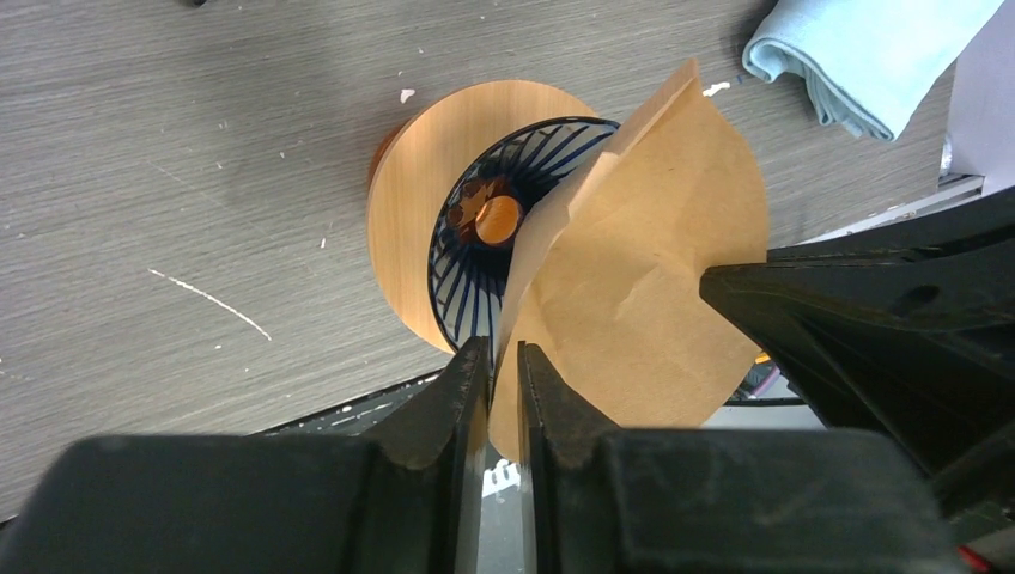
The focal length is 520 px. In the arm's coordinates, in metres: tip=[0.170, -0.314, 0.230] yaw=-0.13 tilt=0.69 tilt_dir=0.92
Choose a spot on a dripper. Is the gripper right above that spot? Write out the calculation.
Dripper: pixel (478, 226)
Spot straight below the gripper: (432, 287)
Offset right in the picture: about 0.027 m
Offset up in the picture: about 0.021 m
Picture right, in the arm's axes = (cos(yaw), sin(yaw)) = (cos(-0.13), sin(-0.13)) = (0.992, -0.130)
Picture up, in the arm's axes = (-sin(yaw), cos(yaw)) = (0.130, 0.992)
Move = offset right * picture right + offset up * picture up = 0.027 * (0.992, -0.130) + 0.021 * (0.130, 0.992) = (0.030, 0.017) m
New position = tip + move = (0.170, -0.314) + (0.030, 0.017) = (0.200, -0.297) m
Length of the move = sqrt(0.030^2 + 0.017^2) = 0.034 m
Lined up (within 0.02 m)? 0.034 >= 0.02, so no
